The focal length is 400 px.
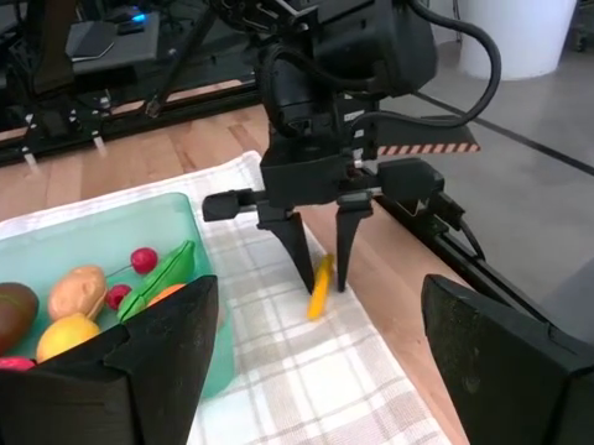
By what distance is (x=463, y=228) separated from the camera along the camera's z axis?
37.3 cm

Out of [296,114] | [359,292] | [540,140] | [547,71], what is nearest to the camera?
[296,114]

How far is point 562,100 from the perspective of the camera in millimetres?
2802

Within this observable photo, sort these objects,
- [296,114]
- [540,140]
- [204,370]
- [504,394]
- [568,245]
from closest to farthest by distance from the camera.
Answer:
[504,394]
[204,370]
[296,114]
[568,245]
[540,140]

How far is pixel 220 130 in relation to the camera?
66.8 cm

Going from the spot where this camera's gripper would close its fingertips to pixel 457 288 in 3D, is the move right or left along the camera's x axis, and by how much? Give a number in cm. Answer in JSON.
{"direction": "right", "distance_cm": 3.1}

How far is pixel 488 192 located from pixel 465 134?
0.58 meters

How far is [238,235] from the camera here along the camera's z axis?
425 mm

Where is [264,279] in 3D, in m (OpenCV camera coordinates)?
(-0.031, 0.053, 0.368)

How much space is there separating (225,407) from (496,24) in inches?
138.83

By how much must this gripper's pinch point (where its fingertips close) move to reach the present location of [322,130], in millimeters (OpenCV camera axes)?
(12, -89, 190)

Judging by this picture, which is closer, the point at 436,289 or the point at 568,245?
the point at 436,289

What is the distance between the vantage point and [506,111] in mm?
2726

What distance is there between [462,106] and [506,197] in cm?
113.9

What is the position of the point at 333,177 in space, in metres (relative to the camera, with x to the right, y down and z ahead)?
(0.025, -0.031, 0.276)

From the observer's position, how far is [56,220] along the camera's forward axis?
47.6cm

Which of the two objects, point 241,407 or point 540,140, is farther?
point 540,140

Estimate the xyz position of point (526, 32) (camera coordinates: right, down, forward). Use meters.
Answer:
(1.678, -1.390, 2.969)

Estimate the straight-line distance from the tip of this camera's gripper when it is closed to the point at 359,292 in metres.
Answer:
0.25

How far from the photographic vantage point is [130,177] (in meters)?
0.56

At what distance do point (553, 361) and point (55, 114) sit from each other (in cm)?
73.4

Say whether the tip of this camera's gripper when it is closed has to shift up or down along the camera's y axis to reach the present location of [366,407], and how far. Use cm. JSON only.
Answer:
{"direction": "down", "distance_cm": 9.9}

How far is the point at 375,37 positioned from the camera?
253 mm

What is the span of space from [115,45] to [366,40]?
0.93 metres

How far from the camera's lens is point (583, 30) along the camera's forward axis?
3.35 metres

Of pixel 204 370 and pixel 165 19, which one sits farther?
pixel 165 19

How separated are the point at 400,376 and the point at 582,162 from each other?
2.38 m
